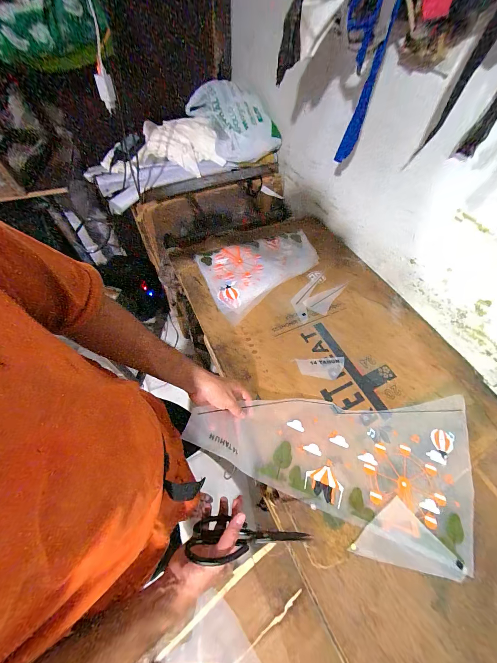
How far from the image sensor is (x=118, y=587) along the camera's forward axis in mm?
360

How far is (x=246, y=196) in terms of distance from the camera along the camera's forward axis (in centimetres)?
104.2

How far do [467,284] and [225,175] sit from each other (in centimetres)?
88.9

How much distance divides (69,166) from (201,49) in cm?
68.9

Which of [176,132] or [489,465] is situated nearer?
[489,465]

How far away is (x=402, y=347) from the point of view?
714 mm

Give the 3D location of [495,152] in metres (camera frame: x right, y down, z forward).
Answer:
(0.496, -0.360, 0.512)

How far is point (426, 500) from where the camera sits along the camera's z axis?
20.22 inches

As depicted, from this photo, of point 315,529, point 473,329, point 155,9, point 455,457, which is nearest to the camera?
point 315,529

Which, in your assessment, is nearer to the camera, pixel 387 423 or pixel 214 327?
pixel 387 423

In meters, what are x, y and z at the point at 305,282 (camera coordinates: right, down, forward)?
(0.181, -0.159, 0.826)

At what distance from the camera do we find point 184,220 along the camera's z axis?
99.1cm

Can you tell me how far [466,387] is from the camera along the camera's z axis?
2.198 feet

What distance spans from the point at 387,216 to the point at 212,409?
77.7 cm

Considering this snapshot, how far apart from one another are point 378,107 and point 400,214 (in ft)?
0.918

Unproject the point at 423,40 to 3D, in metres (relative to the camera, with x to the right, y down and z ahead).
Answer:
(0.339, -0.563, 0.486)

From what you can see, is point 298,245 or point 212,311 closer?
point 212,311

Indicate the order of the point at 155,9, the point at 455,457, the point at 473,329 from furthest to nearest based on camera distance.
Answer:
the point at 155,9
the point at 473,329
the point at 455,457

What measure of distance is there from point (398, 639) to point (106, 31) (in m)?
1.419

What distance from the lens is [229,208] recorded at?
1033mm

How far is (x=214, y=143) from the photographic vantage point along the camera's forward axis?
3.356 feet

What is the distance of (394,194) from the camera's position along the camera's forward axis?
0.746 meters

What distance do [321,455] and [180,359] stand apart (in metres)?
0.355
